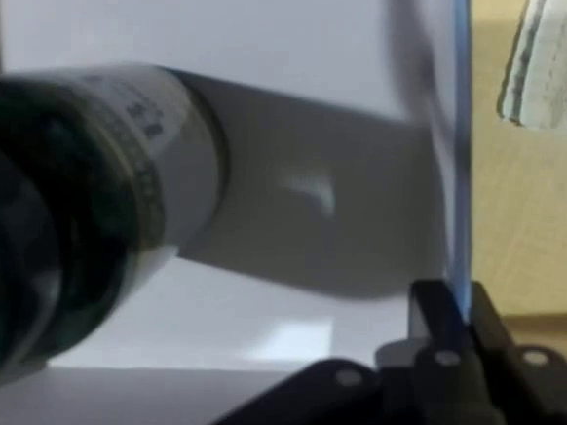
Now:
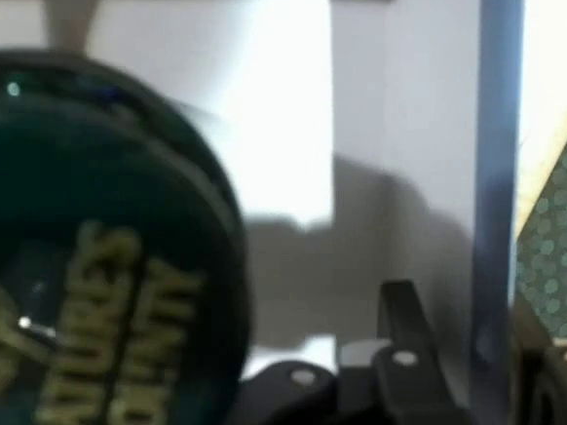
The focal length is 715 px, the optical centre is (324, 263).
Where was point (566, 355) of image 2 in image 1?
on the gripper
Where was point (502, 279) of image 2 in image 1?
moved
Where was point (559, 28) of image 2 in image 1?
out of view
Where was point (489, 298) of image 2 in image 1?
moved
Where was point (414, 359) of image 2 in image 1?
on the gripper
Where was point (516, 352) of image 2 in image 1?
on the gripper
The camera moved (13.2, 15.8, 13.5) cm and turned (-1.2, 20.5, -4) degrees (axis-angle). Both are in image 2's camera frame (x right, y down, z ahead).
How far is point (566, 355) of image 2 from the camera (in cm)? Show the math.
Match in image 1: it moves with the camera, so can't triangulate
Estimated depth: about 13.0 cm
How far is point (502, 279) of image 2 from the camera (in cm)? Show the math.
Match in image 1: it moved, so can't triangulate
Estimated depth: about 14.7 cm
